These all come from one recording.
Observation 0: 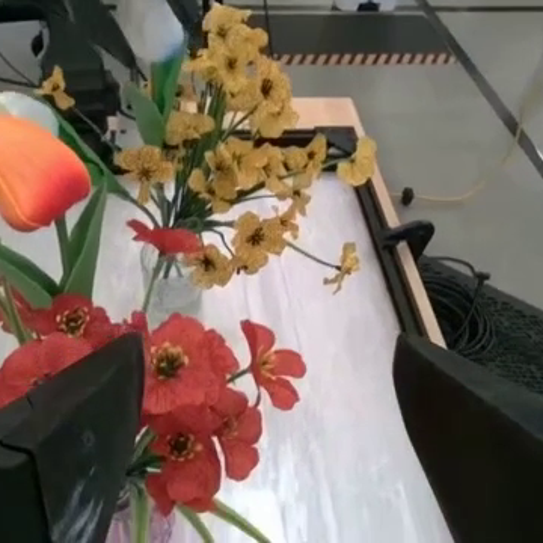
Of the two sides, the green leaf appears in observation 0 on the left.
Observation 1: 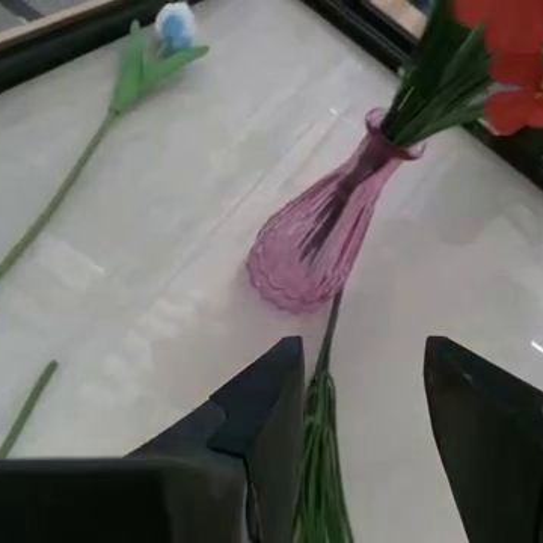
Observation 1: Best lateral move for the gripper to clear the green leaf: right.
